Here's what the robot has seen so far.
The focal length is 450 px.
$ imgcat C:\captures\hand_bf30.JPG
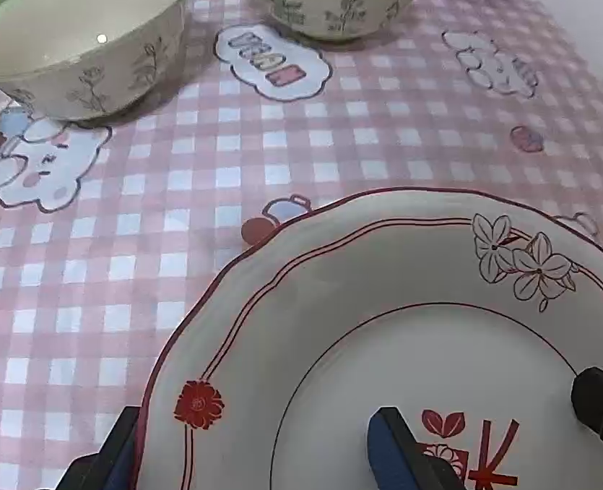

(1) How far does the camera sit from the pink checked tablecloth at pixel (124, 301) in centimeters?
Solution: 18.2cm
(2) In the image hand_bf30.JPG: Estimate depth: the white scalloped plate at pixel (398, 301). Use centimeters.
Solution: 14.1cm
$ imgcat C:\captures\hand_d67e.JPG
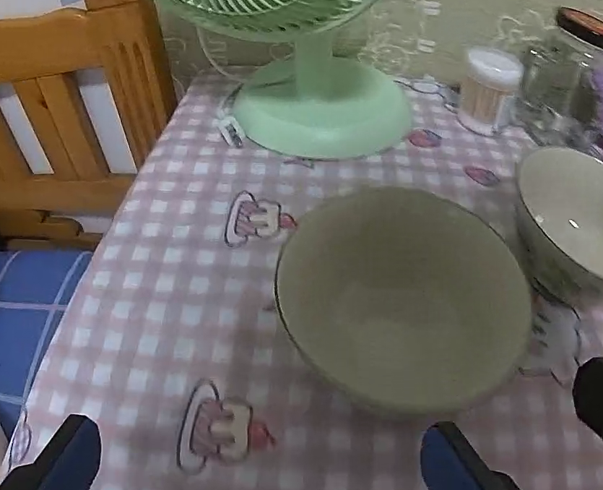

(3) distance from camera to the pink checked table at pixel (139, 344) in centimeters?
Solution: 25.9cm
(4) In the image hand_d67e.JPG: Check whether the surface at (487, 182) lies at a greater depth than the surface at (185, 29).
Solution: nope
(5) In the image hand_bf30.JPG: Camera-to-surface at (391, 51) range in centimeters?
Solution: 28.1cm
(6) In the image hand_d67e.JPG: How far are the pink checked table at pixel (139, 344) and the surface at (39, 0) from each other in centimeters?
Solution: 47.3cm
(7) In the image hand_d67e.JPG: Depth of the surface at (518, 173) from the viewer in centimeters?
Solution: 26.2cm
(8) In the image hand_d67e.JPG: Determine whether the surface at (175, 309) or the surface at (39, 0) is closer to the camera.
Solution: the surface at (175, 309)
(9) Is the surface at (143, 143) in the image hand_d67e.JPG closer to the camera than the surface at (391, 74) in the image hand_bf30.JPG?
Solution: nope
